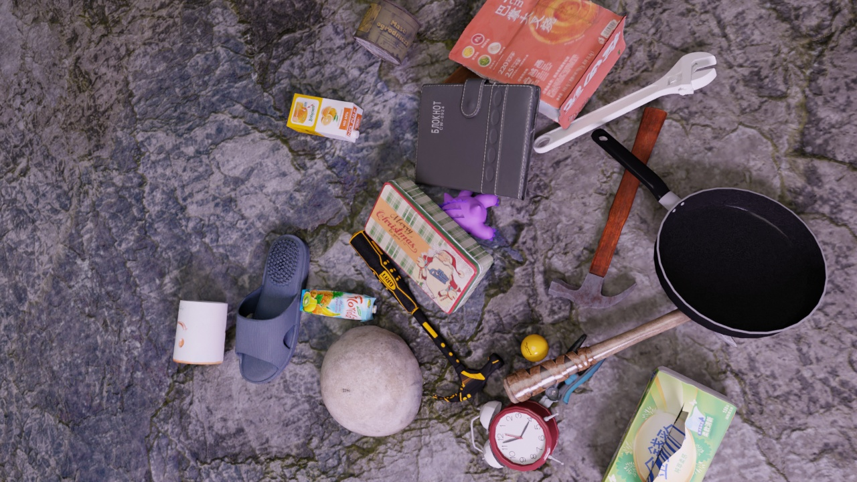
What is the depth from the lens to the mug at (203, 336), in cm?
107.3
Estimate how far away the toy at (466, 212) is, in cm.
94.4
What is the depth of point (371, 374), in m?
0.91
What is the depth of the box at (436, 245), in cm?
94.1
